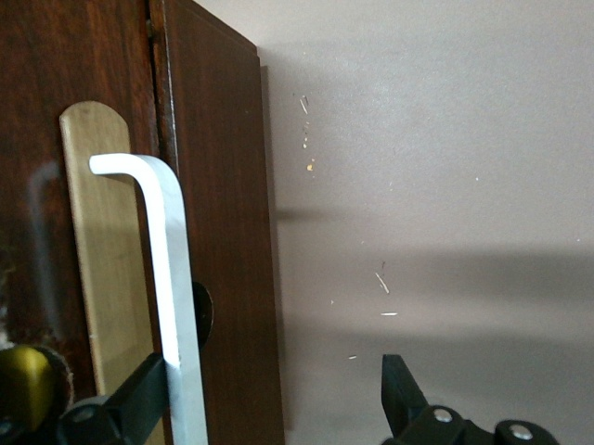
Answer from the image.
What's the sideways correction so the jaws line up with the white handle at (158, 181)?
left 4.0 cm
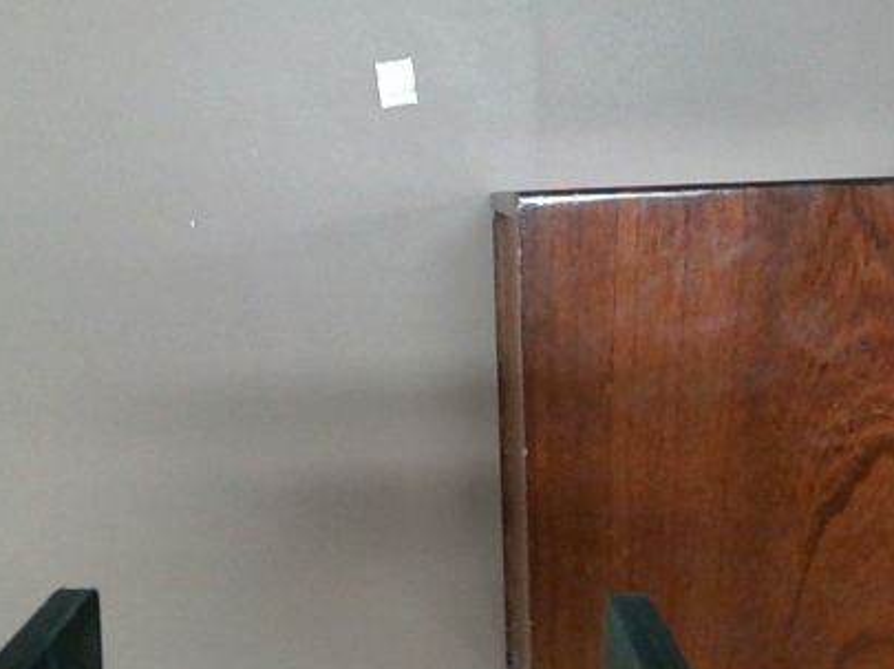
What's the sideways correction so the jaws line up with the glossy reddish-brown wooden box at (806, 411)?
right 18.3 cm
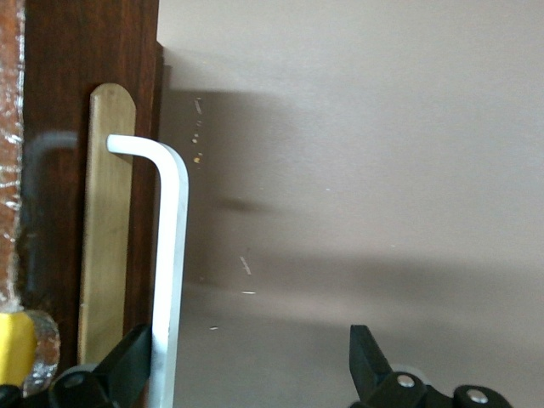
What's the sideways correction so the jaws line up with the white handle at (172, 170)?
left 3.2 cm
